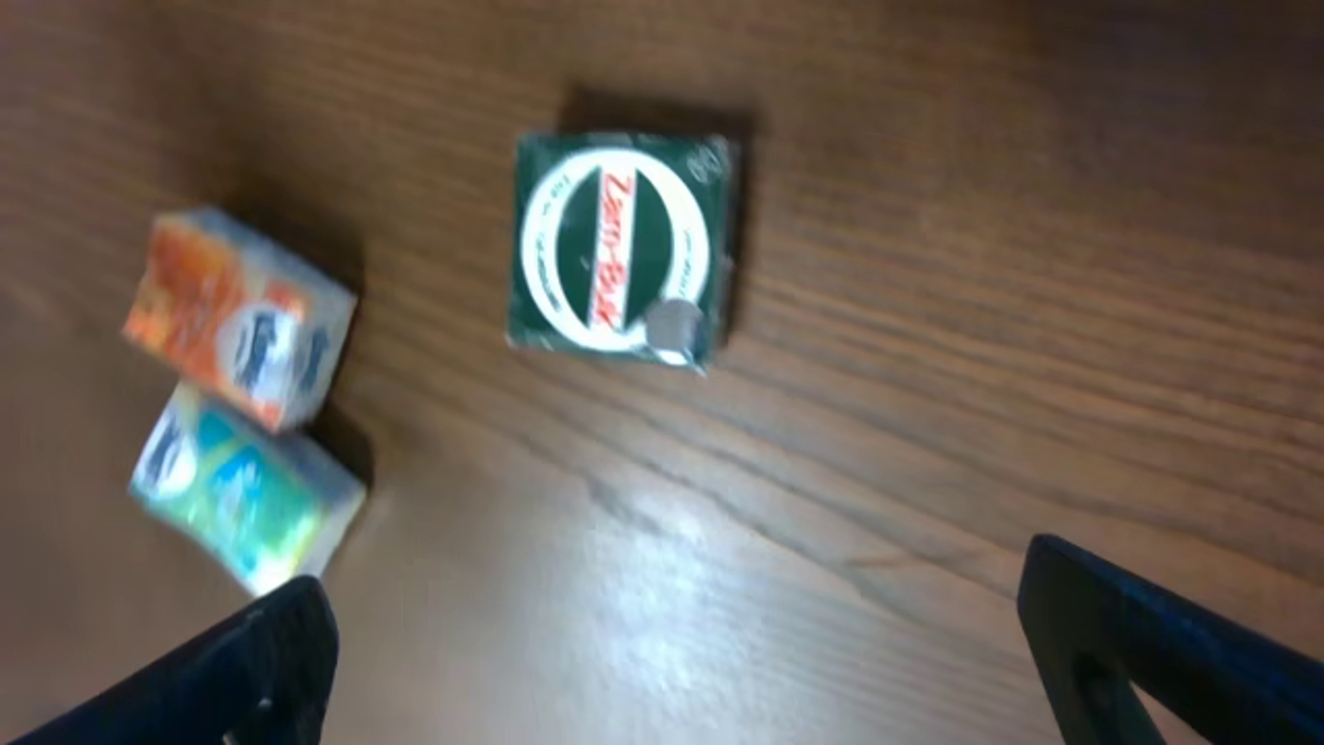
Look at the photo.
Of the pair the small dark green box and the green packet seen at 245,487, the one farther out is the green packet.
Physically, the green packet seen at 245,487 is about 77 mm in length.
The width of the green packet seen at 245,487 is 47 mm.
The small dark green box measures 63 mm across.
